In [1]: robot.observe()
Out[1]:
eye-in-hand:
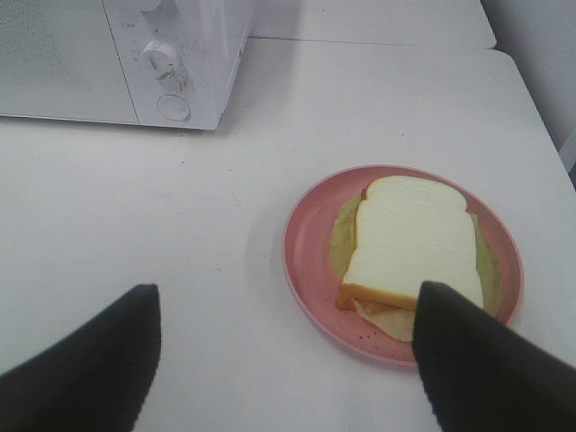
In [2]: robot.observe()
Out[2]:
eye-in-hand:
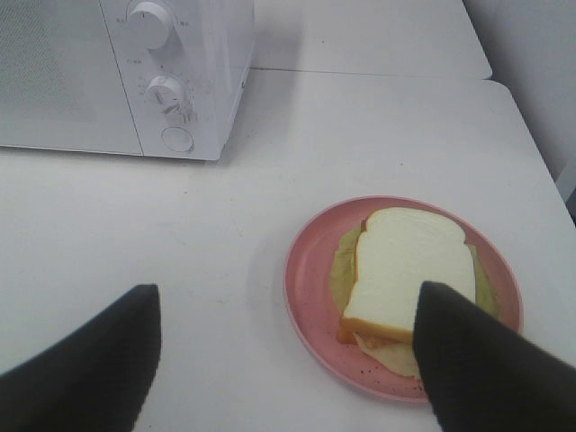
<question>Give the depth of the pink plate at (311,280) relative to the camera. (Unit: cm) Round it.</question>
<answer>43 cm</answer>
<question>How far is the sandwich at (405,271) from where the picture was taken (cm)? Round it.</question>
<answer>39 cm</answer>
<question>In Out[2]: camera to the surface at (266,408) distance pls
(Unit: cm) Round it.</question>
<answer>35 cm</answer>
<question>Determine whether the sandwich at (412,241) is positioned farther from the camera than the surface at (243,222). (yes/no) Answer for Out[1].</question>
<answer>No</answer>
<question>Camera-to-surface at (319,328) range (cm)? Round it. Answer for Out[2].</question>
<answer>40 cm</answer>
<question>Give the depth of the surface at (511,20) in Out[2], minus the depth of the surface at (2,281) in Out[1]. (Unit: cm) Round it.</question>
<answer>34 cm</answer>
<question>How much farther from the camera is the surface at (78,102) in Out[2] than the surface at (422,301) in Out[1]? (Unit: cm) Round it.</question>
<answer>38 cm</answer>
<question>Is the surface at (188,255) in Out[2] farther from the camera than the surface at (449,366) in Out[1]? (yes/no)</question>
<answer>Yes</answer>
